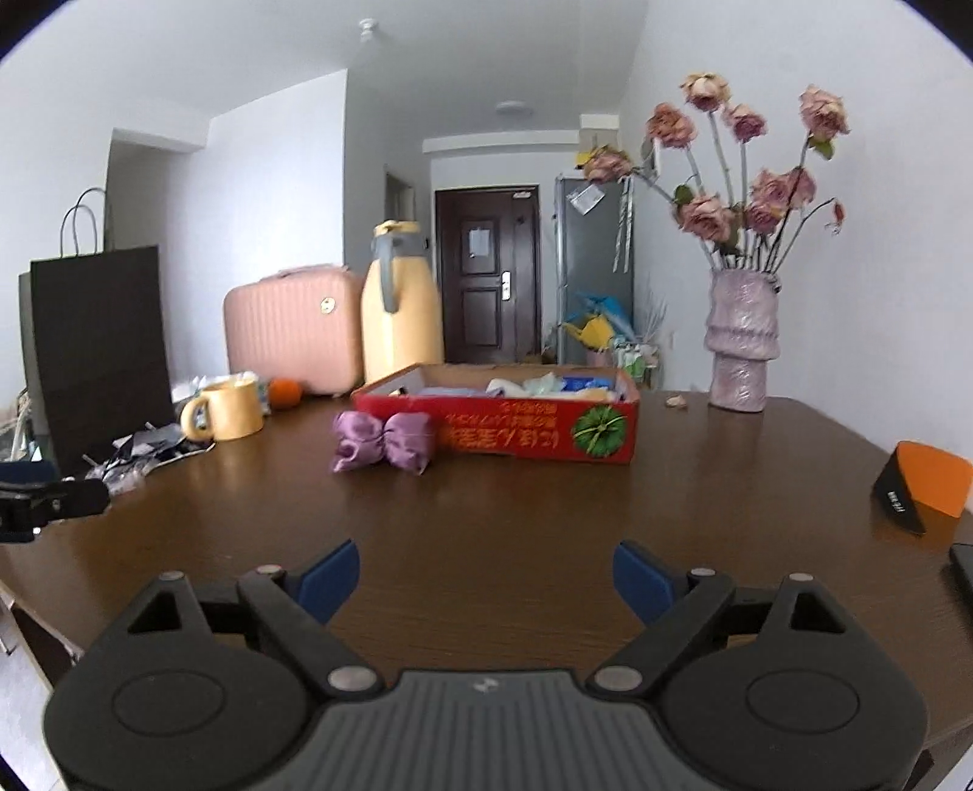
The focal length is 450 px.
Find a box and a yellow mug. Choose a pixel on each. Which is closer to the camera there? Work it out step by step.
Box: pixel (515, 426), depth ≈ 48.6 cm
Yellow mug: pixel (231, 402), depth ≈ 57.9 cm
Depths: 48.6 < 57.9
Answer: box
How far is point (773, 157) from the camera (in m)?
0.747
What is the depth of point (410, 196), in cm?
398.5
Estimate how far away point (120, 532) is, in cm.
32.7
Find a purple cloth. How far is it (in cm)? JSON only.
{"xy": [407, 440], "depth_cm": 45.3}
